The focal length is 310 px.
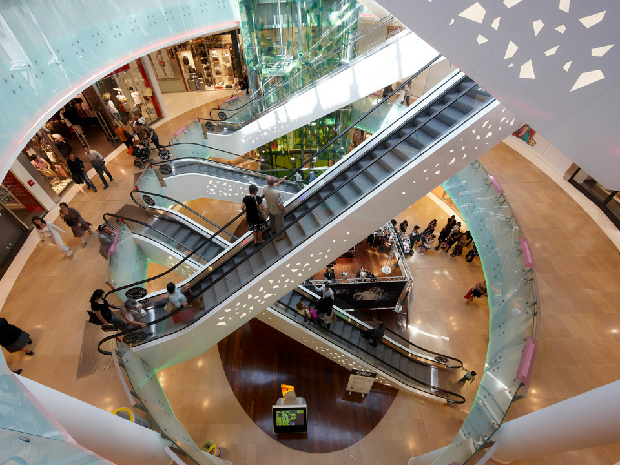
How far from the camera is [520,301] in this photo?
270 inches

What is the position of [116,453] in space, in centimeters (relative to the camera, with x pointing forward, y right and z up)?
(427, -279, -317)

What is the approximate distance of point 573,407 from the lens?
13.0 feet

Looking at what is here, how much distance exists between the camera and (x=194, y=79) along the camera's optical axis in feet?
64.7

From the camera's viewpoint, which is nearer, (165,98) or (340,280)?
(340,280)

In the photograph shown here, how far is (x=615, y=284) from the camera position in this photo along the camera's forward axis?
9.77 metres

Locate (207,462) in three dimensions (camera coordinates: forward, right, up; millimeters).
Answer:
(5954, -2034, -4536)

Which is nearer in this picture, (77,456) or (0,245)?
(77,456)

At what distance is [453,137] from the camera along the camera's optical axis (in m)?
5.26

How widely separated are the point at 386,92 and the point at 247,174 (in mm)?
6937

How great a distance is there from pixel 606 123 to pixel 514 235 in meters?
5.35

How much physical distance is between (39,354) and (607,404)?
9.67 m

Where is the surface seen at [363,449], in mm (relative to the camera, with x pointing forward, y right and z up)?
(7957, 1349, -5591)

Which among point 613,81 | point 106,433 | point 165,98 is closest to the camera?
point 613,81

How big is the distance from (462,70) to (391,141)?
3202mm

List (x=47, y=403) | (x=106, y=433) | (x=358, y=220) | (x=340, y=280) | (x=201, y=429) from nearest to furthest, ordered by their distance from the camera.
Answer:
(x=47, y=403) < (x=106, y=433) < (x=358, y=220) < (x=201, y=429) < (x=340, y=280)

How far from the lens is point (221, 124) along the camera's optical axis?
12.7 meters

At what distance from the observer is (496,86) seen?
3367mm

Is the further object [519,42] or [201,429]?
[201,429]

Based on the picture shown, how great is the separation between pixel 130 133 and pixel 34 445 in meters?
14.1

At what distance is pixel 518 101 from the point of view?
10.8ft

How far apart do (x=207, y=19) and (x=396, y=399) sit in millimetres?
15996

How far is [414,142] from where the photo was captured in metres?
6.02
